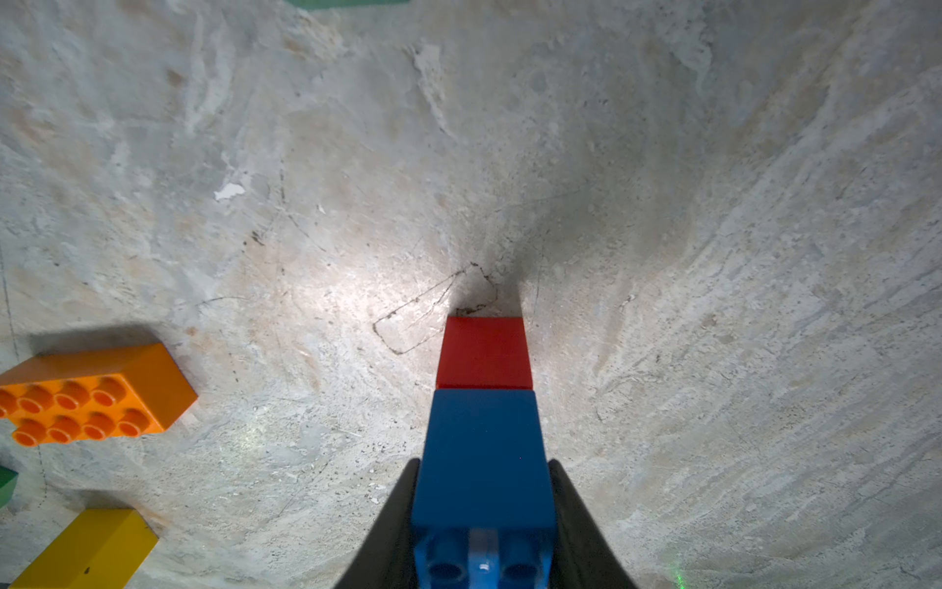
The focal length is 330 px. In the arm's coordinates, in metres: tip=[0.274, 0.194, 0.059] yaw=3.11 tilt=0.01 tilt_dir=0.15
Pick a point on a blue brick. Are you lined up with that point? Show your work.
Blue brick: pixel (482, 433)
Spot straight below the gripper: (481, 479)
Gap right in the picture ≈ -0.001 m
Gap up in the picture ≈ 0.016 m
Picture right, in the arm's axes = (cos(yaw), sin(yaw)) = (cos(3.11), sin(3.11)) = (-1.000, 0.032)
Picture up, in the arm's axes = (-sin(yaw), cos(yaw)) = (-0.032, -1.000)
Move = gap right × picture right + gap up × picture up = -0.001 × (-1.000, 0.032) + 0.016 × (-0.032, -1.000) = (0.000, -0.016) m
New position = tip + move = (0.274, 0.194) + (0.000, -0.016) = (0.274, 0.178) m
Distance to move = √(0.000² + (-0.016)²) = 0.016 m
Lined up (within 0.02 m)? 0.016 < 0.02, so yes
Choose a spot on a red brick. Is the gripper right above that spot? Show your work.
Red brick: pixel (483, 352)
Spot straight below the gripper: (481, 479)
Gap right in the picture ≈ -0.001 m
Gap up in the picture ≈ 0.016 m
Picture right, in the arm's axes = (cos(yaw), sin(yaw)) = (cos(3.11), sin(3.11)) = (-1.000, 0.032)
Picture up, in the arm's axes = (-sin(yaw), cos(yaw)) = (-0.032, -1.000)
Move = gap right × picture right + gap up × picture up = -0.001 × (-1.000, 0.032) + 0.016 × (-0.032, -1.000) = (0.000, -0.016) m
New position = tip + move = (0.274, 0.194) + (0.000, -0.016) = (0.274, 0.178) m
Distance to move = √(0.000² + (-0.016)²) = 0.016 m
Lined up (within 0.02 m)? 0.016 < 0.02, so yes
